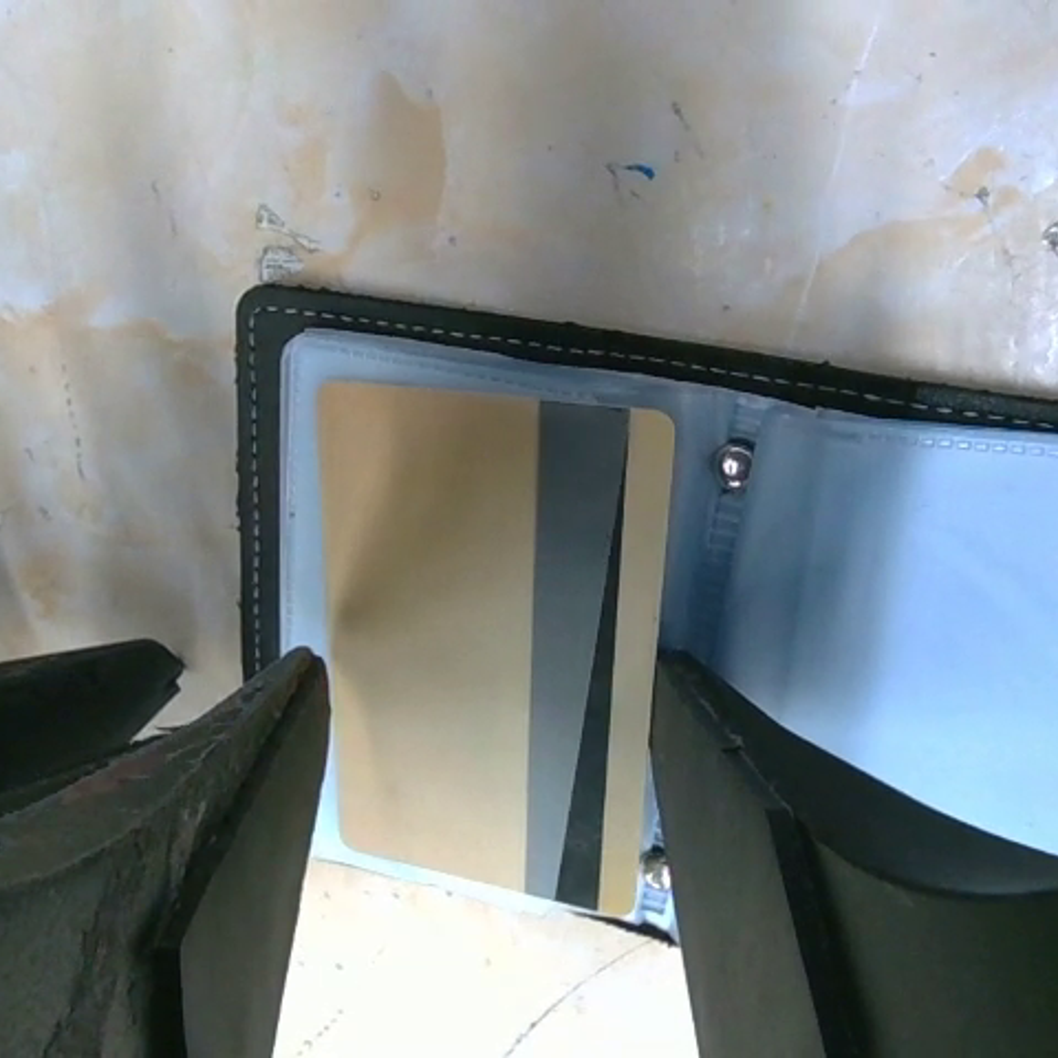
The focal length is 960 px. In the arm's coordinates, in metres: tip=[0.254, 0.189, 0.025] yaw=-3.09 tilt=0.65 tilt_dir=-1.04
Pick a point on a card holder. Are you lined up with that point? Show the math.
Card holder: pixel (1026, 594)
Spot straight below the gripper: (493, 663)
Gap right in the picture ≈ 0.074 m
Gap up in the picture ≈ 0.019 m
Picture right, in the arm's axes = (cos(yaw), sin(yaw)) = (cos(-3.09), sin(-3.09)) = (-0.999, -0.052)
Picture up, in the arm's axes = (-sin(yaw), cos(yaw)) = (0.052, -0.999)
Move = gap right · picture right + gap up · picture up = 0.074 · (-0.999, -0.052) + 0.019 · (0.052, -0.999) = (-0.073, -0.023) m
Goal = tip + move = (0.254, 0.189) + (-0.073, -0.023) = (0.181, 0.166) m
Distance to move = √((-0.073)² + (-0.023)²) = 0.077 m
Lined up (within 0.02 m)? 0.077 ≥ 0.02, so no
